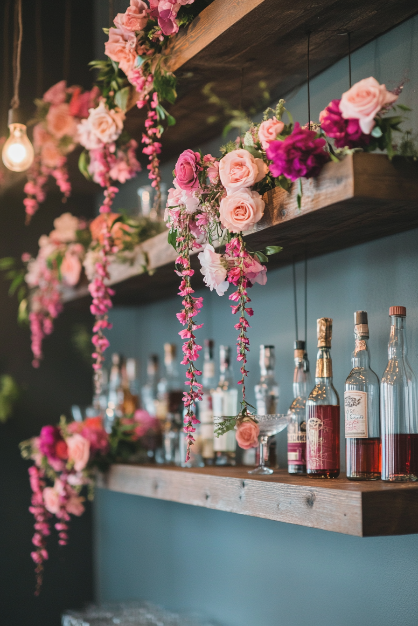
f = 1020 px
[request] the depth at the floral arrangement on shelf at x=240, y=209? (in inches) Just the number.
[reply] 71.9
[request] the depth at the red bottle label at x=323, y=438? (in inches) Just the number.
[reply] 74.0
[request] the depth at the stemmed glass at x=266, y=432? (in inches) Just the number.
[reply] 80.9
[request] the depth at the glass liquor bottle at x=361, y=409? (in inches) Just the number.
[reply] 72.0
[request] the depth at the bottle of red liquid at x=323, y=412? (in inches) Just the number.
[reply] 74.7
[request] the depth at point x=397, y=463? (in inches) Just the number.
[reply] 68.8
